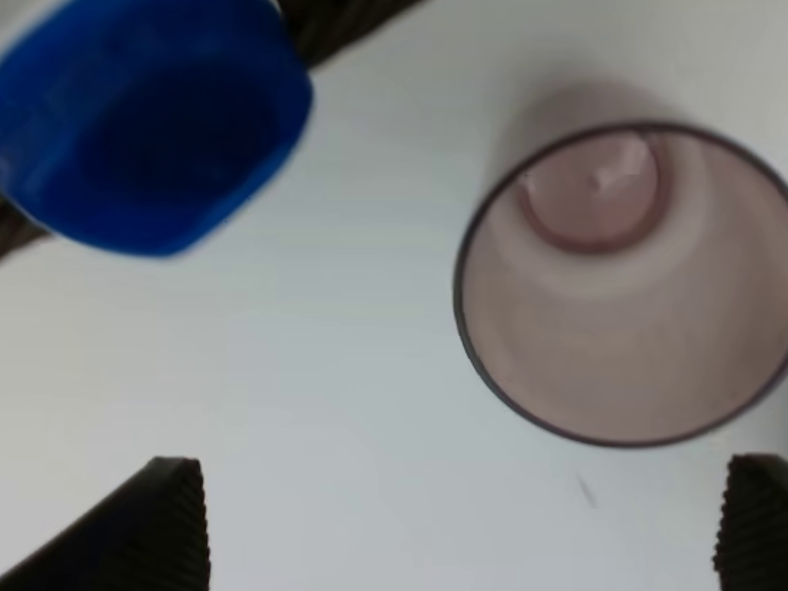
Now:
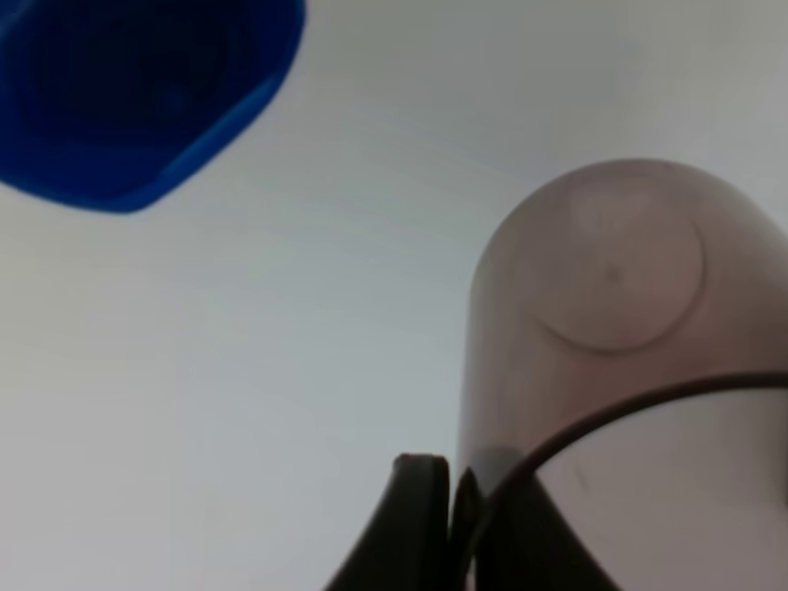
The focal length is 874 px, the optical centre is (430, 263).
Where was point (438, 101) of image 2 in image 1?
[435, 151]
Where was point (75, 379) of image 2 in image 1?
[121, 422]
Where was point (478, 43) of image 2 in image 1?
[468, 98]
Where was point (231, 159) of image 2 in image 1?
[253, 213]
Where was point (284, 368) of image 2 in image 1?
[310, 401]
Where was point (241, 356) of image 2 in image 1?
[270, 392]
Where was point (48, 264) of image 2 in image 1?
[93, 317]
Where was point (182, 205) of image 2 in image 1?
[211, 257]
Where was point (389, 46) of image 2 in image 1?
[389, 105]
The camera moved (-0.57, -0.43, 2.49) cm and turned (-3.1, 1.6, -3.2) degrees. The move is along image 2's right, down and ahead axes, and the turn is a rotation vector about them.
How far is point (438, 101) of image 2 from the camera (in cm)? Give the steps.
Match in image 1: (435, 151)
Lens distortion: small
Corrected for the turn = (435, 151) rotated by (3.1, -1.6, 3.2) degrees = (418, 102)
Parallax in x = 418 - 438 = -20 px
Pixels from centre = 418 - 430 = -12 px
Depth = (focal length * move right - pixels from centre * move ahead) / parallax = (874 * (-0.57) - (-12) * 2.49) / (-20) = (-498.18 - (-29.88)) / (-20) = -468.3 / (-20) = 23.4 cm
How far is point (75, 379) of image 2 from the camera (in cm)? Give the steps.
Match in image 1: (121, 422)
Lens distortion: small
Corrected for the turn = (121, 422) rotated by (3.1, -1.6, 3.2) degrees = (89, 357)
Parallax in y = 357 - 379 = -22 px
Pixels from centre = 357 - 263 = 94 px
Depth = (focal length * move down - pixels from centre * move ahead) / parallax = (874 * (-0.43) - 94 * 2.49) / (-22) = (-375.82 - 234.06) / (-22) = -609.88 / (-22) = 27.7 cm
